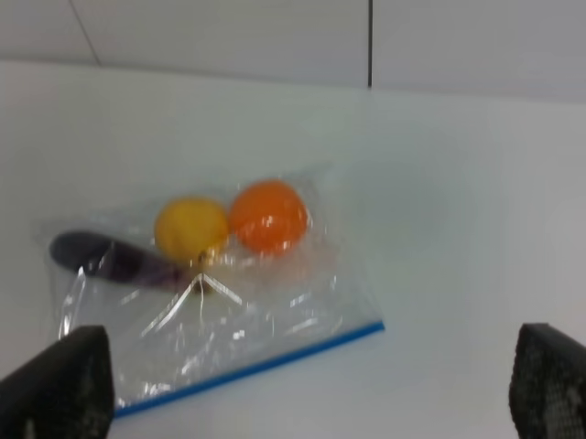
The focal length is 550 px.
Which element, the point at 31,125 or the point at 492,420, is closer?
the point at 492,420

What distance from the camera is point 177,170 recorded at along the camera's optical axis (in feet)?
2.142

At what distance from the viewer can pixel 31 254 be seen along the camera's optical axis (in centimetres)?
60.0

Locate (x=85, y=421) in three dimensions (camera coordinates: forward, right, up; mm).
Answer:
(107, -39, -38)

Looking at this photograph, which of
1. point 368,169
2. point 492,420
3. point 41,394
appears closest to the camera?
point 41,394

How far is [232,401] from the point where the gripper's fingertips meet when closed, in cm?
39.0

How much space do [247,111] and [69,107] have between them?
0.243 m

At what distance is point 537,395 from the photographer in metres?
0.108

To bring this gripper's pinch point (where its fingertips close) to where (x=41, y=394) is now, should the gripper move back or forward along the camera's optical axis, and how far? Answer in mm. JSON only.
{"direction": "back", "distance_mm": 29}

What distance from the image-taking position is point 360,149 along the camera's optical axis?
645mm

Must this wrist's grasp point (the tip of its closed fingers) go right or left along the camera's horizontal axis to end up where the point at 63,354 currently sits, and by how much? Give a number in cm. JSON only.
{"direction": "left", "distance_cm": 4.6}

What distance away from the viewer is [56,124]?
2.367ft

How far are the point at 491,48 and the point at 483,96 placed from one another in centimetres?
7.2

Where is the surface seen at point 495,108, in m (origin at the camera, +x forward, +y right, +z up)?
(0.663, 0.243, 0.136)

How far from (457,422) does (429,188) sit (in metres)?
0.248

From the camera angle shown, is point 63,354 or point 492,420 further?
point 492,420

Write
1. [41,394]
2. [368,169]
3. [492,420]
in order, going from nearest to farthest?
[41,394]
[492,420]
[368,169]

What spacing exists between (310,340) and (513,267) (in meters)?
0.207

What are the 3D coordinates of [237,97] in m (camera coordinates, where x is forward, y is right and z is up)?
(0.721, -0.070, 0.163)

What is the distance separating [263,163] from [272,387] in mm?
268

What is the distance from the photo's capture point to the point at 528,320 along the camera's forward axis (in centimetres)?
50.1

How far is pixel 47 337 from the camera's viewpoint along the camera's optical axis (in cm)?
53.7

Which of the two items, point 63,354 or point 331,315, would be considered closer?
point 63,354

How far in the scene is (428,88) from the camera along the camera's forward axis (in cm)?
67.2

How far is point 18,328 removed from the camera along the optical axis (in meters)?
0.547

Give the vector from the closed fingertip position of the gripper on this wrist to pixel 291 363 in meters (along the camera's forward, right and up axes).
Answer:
(0.378, -0.005, -0.097)

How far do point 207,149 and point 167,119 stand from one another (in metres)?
0.082
